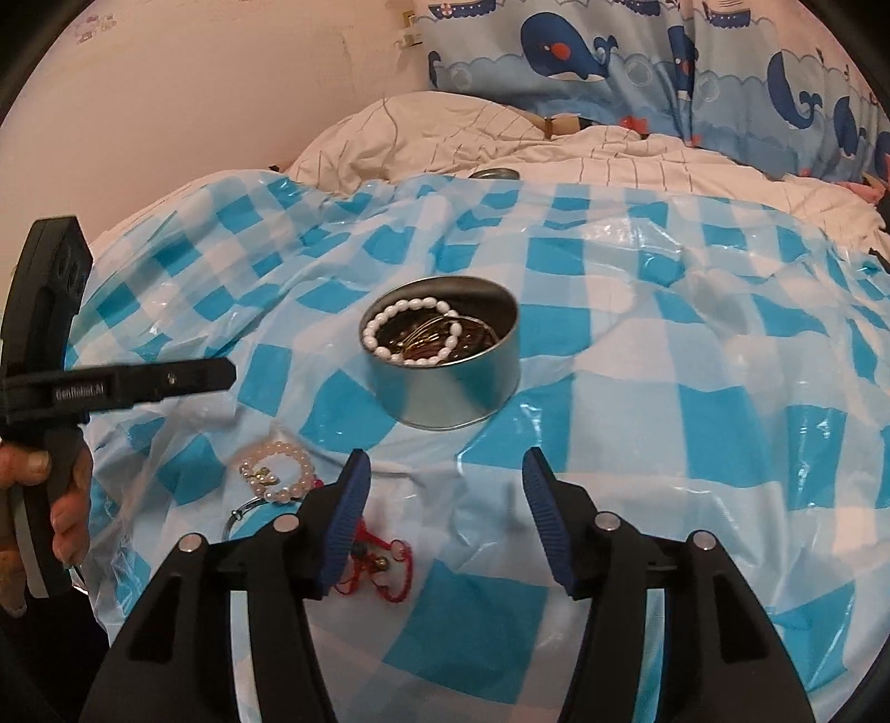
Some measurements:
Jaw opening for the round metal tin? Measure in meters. 0.085 m.
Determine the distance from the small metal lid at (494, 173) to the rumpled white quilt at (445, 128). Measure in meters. 0.329 m.
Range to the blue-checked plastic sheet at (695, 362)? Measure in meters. 0.153 m.
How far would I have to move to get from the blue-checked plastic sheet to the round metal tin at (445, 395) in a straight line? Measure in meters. 0.142 m.
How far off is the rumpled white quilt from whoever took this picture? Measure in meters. 0.749 m.
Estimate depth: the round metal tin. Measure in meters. 0.181 m.
